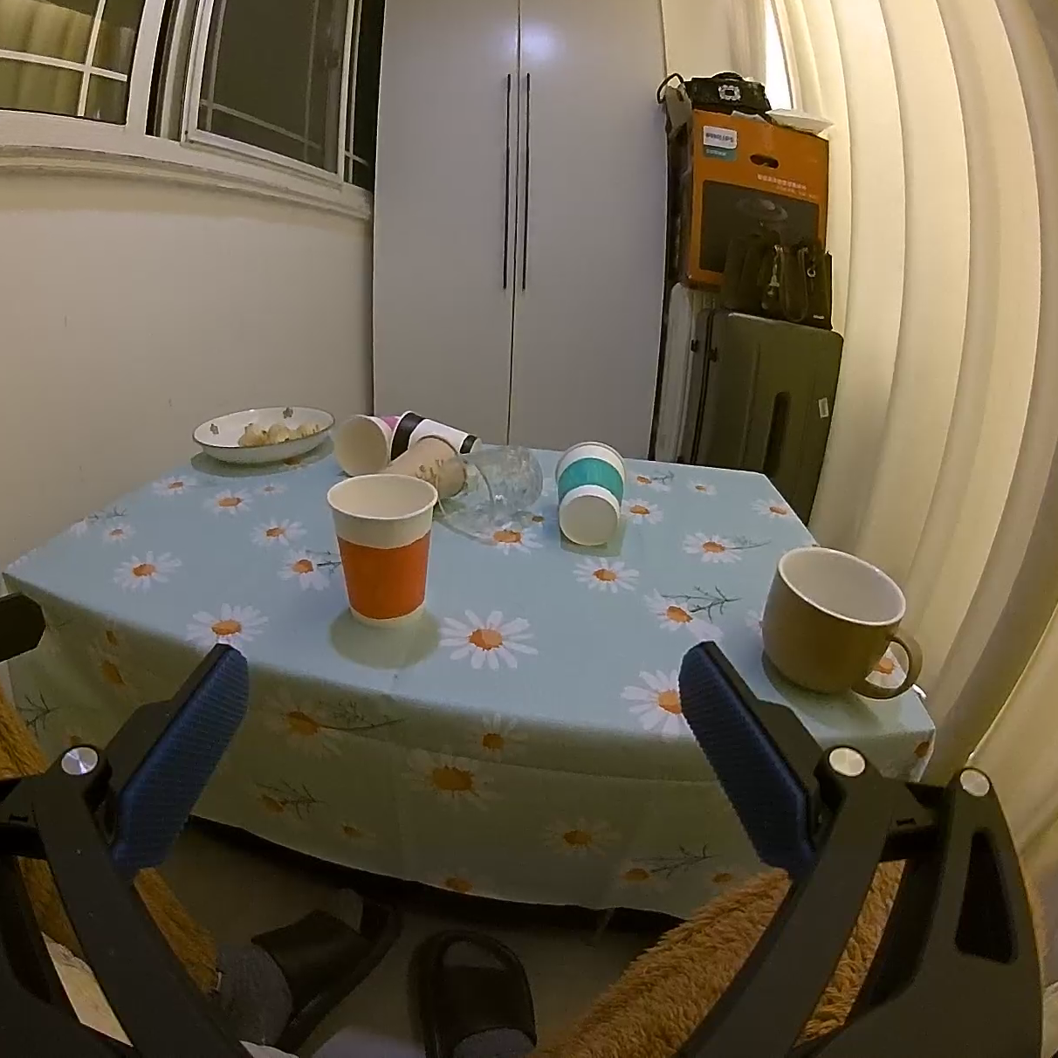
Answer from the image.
Is the orange-and-white paper cup at (391,519) broader than 10 centimeters? No
The tan mug stays where it is. Does the teal-banded cup at (590,472) need to be moved left or right to reach it? Right
Which side of the image would the teal-banded cup at (590,472) move toward on its way to the orange-and-white paper cup at (391,519), the left or the right? Left
In comparison to the orange-and-white paper cup at (391,519), how is the teal-banded cup at (590,472) placed relative to the camera: closer or farther? Farther
Would getting the tan mug to the teal-banded cup at (590,472) involve moving it closer to the camera or farther from the camera? Farther
